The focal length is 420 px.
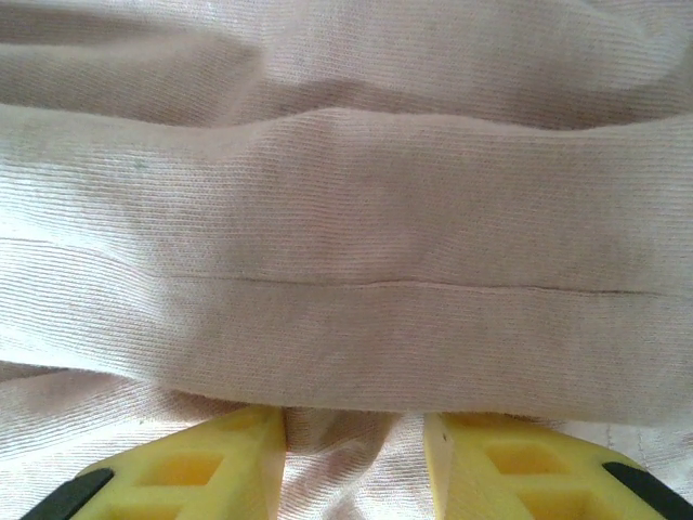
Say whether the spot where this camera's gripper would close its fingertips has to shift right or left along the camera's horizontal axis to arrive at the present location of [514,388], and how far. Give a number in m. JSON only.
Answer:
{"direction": "right", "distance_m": 0.027}

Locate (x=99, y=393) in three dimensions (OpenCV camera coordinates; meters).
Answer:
(-0.056, 0.030, 0.094)

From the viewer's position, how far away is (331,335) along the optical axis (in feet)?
0.25

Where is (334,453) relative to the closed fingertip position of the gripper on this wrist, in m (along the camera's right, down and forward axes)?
(-0.005, 0.009, 0.003)

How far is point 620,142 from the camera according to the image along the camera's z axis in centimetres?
6.7

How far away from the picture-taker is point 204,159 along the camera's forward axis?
72mm

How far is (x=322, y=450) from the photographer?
0.09m

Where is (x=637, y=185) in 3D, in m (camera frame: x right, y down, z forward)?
(0.046, -0.012, 0.067)

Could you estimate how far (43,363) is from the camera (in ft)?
0.28

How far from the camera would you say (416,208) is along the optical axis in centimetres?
7.2

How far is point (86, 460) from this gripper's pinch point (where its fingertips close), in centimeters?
6.7

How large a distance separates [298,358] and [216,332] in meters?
0.02

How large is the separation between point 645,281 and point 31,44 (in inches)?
4.99

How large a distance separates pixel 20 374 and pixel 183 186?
0.230 ft

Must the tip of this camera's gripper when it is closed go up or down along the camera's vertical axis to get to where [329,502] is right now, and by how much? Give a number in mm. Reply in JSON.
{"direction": "down", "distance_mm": 21}

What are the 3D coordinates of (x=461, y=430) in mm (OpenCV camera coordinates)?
(20, 30, 74)

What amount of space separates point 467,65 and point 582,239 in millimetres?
37

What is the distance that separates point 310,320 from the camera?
0.08m

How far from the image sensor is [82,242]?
3.02 inches

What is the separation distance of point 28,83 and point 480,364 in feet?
0.34

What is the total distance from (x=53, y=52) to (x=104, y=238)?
1.70 inches

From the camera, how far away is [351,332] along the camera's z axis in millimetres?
75
